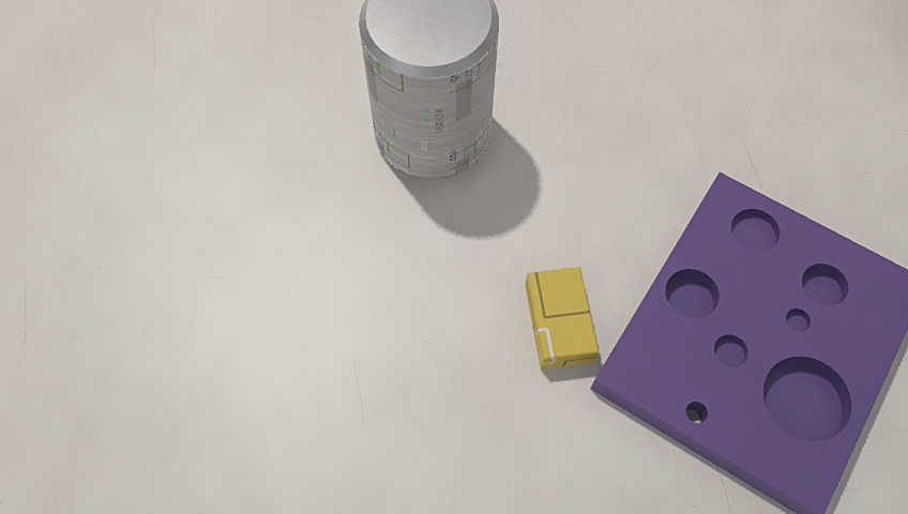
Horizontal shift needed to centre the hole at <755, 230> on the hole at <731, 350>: 0.078 m
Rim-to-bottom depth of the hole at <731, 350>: 0.006 m
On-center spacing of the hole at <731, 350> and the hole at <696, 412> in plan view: 0.041 m
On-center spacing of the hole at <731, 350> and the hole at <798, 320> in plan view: 0.044 m
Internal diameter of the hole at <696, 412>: 0.012 m
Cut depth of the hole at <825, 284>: 0.010 m
